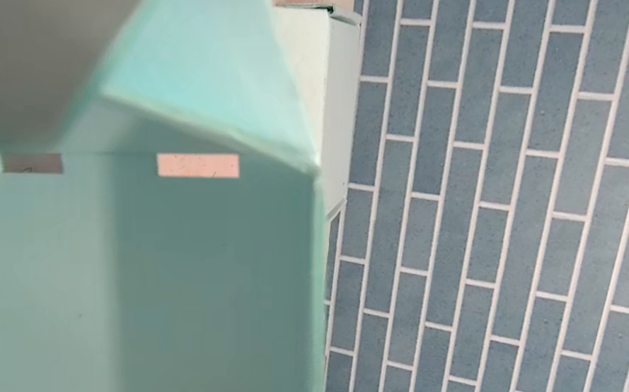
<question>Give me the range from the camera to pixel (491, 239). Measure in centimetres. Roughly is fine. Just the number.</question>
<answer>59</answer>
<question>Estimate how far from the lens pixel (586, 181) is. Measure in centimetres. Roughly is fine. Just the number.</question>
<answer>56</answer>
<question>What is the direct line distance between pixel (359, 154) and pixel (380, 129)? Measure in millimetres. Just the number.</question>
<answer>39</answer>
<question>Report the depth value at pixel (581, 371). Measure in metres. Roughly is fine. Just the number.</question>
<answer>0.58</answer>
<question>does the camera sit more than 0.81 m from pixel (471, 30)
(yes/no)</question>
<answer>No.</answer>
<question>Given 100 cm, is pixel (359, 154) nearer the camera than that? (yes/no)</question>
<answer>Yes.</answer>
